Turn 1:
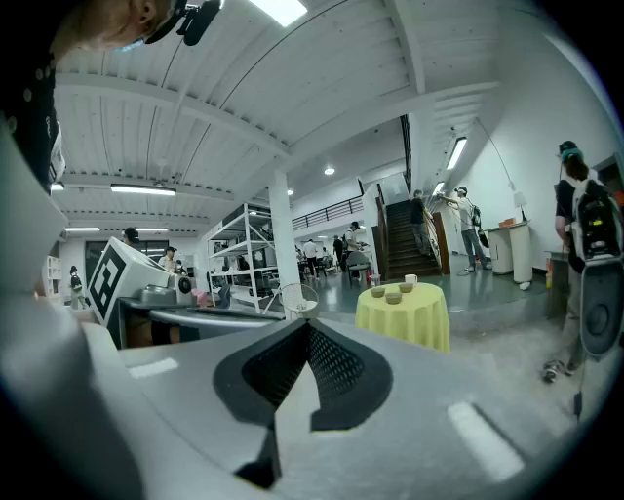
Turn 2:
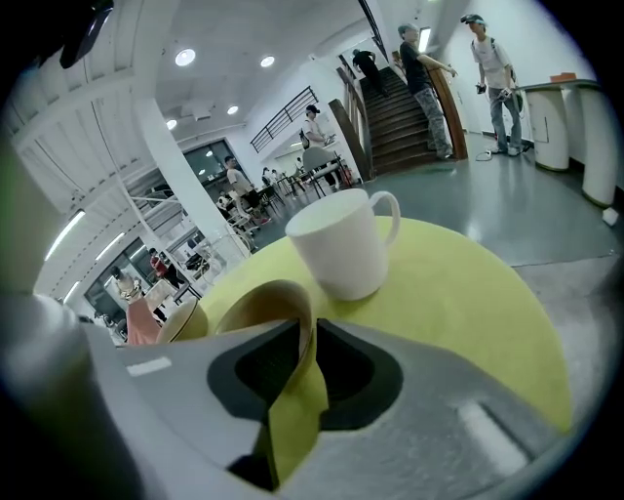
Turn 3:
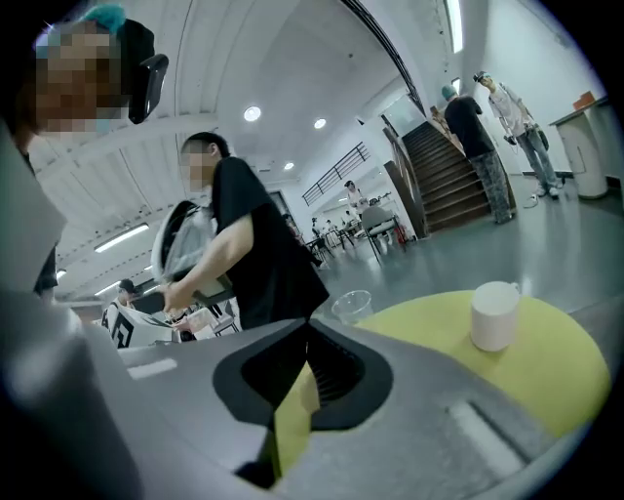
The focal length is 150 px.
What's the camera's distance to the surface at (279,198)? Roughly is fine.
approximately 7.7 m
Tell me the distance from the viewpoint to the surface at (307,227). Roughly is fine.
approximately 7.6 m
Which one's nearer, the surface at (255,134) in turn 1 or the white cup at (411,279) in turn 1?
the white cup at (411,279) in turn 1
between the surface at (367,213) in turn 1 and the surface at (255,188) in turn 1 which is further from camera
the surface at (367,213) in turn 1
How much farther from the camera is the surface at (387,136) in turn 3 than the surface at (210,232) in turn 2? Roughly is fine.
1.8 m
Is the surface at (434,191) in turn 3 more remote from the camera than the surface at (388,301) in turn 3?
yes
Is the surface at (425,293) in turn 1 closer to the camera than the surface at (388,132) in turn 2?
yes
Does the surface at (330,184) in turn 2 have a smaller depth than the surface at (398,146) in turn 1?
yes
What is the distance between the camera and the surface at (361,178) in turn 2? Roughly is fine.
approximately 2.1 m
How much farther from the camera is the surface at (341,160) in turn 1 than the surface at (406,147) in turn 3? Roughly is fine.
2.9 m
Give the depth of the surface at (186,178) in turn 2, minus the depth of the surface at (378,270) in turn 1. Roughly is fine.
-2.0 m
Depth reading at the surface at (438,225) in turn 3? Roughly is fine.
approximately 1.8 m
